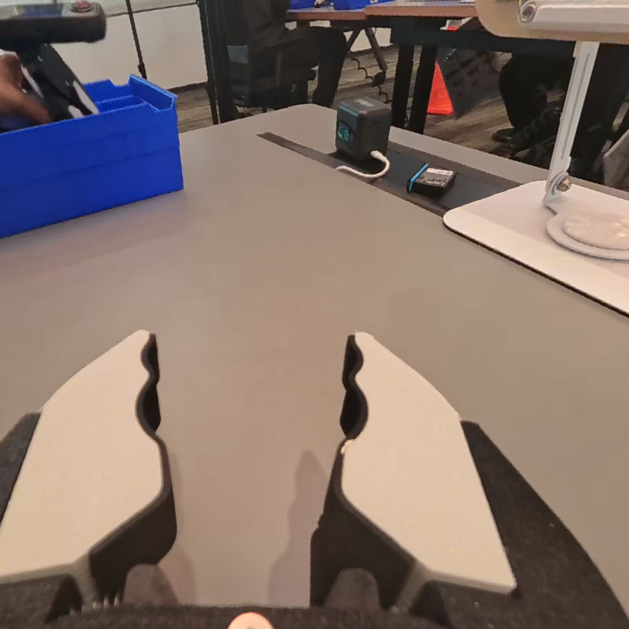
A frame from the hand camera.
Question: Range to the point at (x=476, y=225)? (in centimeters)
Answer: 42.3 cm

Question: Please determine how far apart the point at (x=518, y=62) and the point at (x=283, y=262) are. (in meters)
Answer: 2.395 m

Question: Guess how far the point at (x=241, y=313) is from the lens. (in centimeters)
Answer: 32.1 cm

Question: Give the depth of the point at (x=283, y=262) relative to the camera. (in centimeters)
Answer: 38.2 cm

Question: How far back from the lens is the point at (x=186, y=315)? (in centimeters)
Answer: 31.8 cm

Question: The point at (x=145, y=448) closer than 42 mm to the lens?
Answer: No

